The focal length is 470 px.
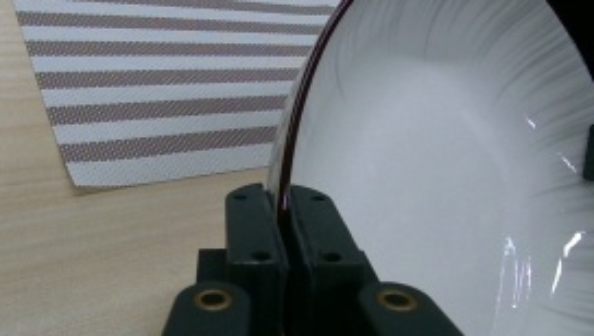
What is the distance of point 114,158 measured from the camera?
7.81 inches

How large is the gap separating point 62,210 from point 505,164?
0.588 feet

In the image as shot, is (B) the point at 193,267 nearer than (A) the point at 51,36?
Yes

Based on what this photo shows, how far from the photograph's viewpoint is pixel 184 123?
0.232m

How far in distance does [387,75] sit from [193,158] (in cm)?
9.6

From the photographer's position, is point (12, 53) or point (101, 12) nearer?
point (12, 53)

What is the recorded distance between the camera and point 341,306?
77 mm

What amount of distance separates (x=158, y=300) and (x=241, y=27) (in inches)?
7.84

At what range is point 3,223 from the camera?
6.21 inches

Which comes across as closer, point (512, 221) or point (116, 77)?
point (512, 221)

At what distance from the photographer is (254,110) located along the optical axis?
0.860 ft

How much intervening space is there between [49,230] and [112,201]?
0.028 m

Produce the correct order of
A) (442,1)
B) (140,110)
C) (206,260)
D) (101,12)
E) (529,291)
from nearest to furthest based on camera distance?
(206,260), (442,1), (529,291), (140,110), (101,12)

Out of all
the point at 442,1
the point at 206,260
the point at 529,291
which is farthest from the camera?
the point at 529,291

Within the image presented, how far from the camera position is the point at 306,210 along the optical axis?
9.6 centimetres

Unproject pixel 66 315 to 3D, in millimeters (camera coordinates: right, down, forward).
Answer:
(-78, 50, 149)

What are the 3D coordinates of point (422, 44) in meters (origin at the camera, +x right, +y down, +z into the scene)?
(0.045, -0.045, 0.182)

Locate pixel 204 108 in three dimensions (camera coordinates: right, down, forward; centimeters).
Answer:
(-4.9, -3.1, 24.5)

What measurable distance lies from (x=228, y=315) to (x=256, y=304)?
0.011m

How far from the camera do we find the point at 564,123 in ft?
0.689

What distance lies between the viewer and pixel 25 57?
0.692 feet

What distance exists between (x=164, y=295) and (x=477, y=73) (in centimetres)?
14.9

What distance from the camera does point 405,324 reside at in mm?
65
